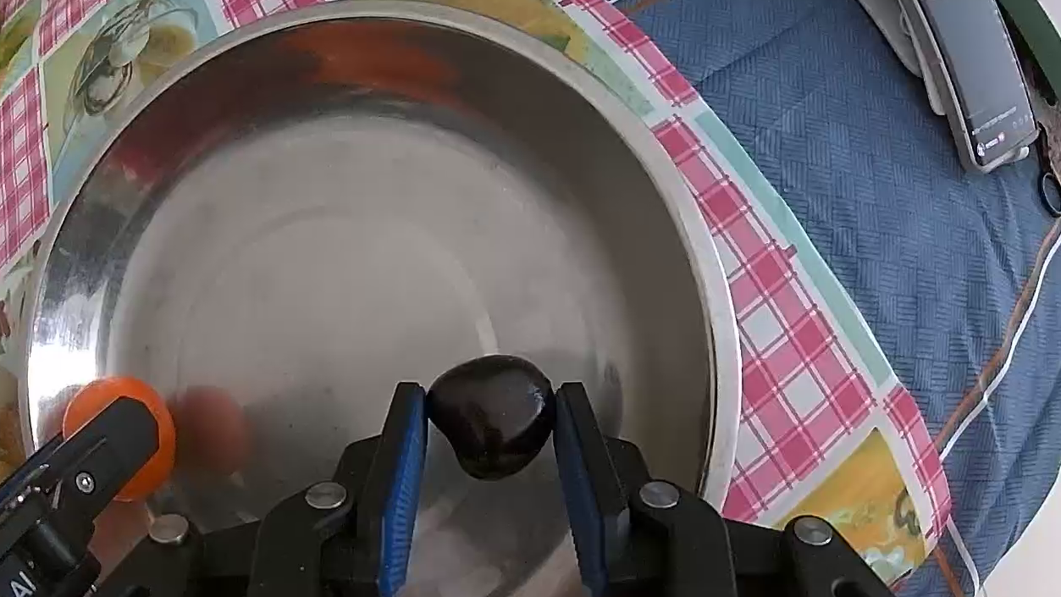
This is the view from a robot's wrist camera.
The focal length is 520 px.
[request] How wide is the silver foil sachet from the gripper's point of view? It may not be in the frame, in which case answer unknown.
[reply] unknown
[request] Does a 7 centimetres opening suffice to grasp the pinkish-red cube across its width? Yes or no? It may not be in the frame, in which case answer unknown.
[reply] unknown
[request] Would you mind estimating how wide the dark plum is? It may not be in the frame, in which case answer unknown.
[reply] Approx. 2.7 centimetres
